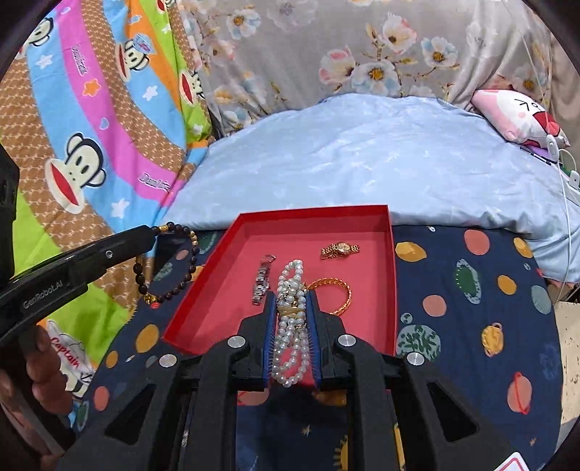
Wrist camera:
the spot at (409, 154) → the spot at (284, 179) length (inches)	11.5
distance from camera to the spot at (304, 430) (inches)	6.1
depth of the spot at (284, 179) (inches)	17.8
the spot at (133, 299) camera depth (inches)	14.7
